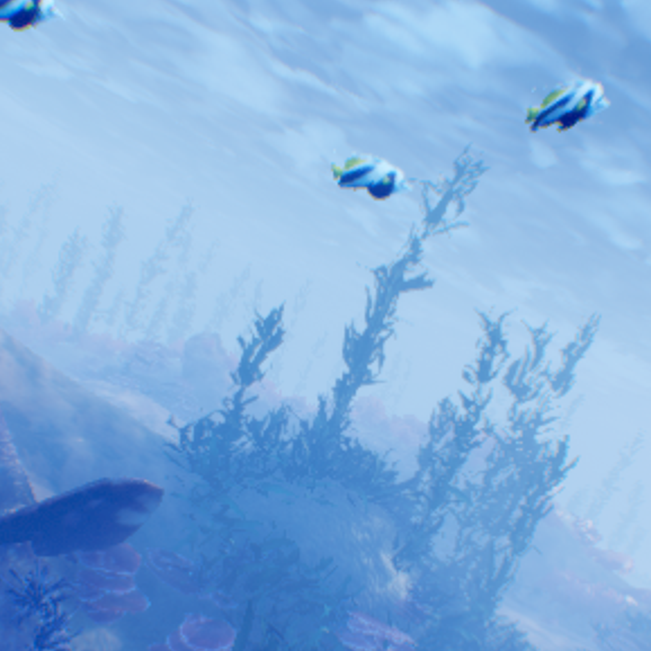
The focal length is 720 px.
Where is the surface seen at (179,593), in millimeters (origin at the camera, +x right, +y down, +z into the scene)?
(-2254, 4131, 10436)

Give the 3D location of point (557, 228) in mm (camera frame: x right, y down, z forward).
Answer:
(8911, -3431, 29098)

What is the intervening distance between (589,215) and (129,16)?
17434 millimetres

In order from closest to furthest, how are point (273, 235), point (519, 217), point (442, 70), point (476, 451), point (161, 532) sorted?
point (161, 532)
point (442, 70)
point (476, 451)
point (519, 217)
point (273, 235)

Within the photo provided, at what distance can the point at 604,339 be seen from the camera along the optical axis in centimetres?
4461

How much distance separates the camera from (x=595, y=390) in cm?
6820

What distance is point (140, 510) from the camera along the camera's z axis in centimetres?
876

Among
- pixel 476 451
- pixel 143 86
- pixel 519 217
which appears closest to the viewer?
pixel 476 451

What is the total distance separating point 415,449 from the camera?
24402 mm

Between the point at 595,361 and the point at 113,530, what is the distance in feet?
163

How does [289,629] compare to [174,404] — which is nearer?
[289,629]

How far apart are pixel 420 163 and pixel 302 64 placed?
249 inches

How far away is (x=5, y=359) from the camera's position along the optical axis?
11802 mm

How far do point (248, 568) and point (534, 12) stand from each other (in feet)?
42.6

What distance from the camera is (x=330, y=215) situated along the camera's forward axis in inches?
1741

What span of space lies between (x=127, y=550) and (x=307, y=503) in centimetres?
399

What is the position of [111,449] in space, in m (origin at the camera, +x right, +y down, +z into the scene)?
(-3.54, 2.10, 11.61)

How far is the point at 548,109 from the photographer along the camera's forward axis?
4571 mm

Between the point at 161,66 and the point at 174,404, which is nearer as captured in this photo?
the point at 174,404

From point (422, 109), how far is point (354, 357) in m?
12.5

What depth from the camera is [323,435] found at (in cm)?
1361

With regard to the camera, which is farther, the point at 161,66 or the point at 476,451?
the point at 161,66

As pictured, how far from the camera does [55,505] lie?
7714 mm
